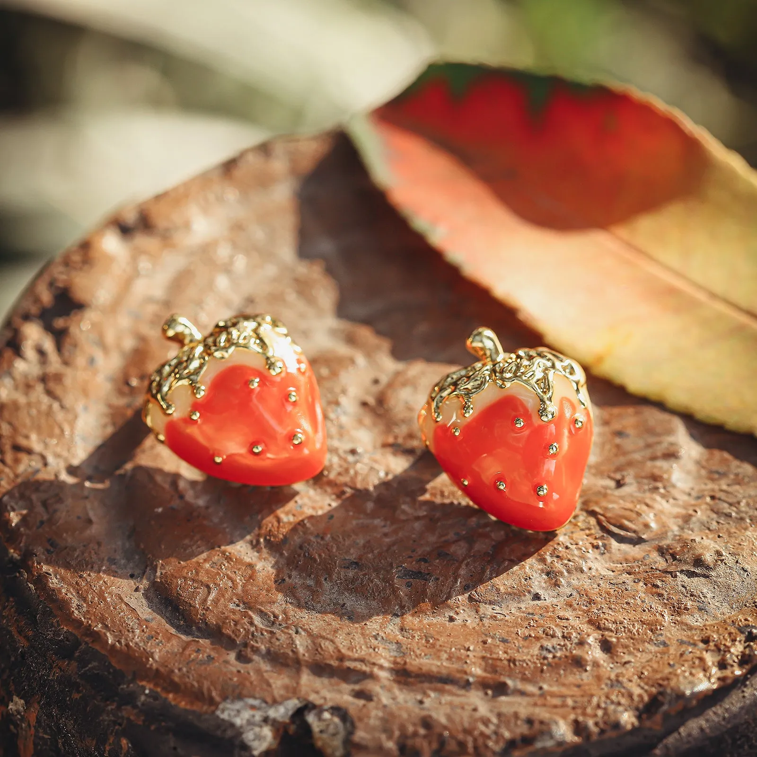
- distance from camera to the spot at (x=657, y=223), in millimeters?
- 100 mm.
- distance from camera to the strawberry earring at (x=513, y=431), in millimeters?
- 84 mm.
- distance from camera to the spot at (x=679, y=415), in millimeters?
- 92 mm.
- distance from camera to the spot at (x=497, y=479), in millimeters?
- 84 mm.
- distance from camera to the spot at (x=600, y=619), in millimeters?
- 80 mm.
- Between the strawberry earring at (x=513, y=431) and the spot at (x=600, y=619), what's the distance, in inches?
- 0.5 in.
